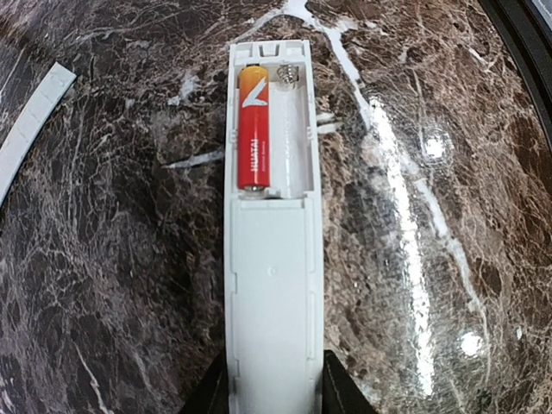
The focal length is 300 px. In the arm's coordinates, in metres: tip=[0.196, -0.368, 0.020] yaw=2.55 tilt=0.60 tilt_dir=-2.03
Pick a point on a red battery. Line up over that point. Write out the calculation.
Red battery: pixel (254, 157)
Going straight down, the gripper lands at: (276, 364)
Gap right in the image ~ -0.004 m
Gap up in the image ~ 0.067 m
Image right, in the arm's axes = (cos(yaw), sin(yaw)) = (cos(2.55), sin(2.55)) = (-0.830, 0.558)
Image up, in the arm's axes = (-sin(yaw), cos(yaw)) = (-0.558, -0.830)
Move = gap right * image right + gap up * image up = -0.004 * (-0.830, 0.558) + 0.067 * (-0.558, -0.830) = (-0.034, -0.058) m
Target = tip + move = (0.196, -0.368) + (-0.034, -0.058) = (0.162, -0.426) m
Length of the move = sqrt((-0.034)**2 + (-0.058)**2) = 0.067 m
Lined up before moving (within 0.02 m)? 0.067 >= 0.02, so no
